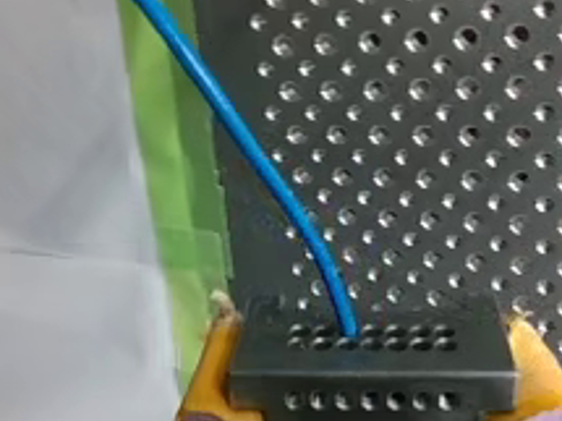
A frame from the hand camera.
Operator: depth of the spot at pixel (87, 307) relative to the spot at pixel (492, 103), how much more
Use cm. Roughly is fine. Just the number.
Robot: 16
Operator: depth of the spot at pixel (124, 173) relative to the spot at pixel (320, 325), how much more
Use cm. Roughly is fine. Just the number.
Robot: 29
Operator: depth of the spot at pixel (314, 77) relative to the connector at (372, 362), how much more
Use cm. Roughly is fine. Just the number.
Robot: 23
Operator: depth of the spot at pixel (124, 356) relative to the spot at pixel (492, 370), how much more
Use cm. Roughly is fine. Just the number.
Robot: 37
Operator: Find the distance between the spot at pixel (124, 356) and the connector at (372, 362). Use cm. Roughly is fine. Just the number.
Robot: 38
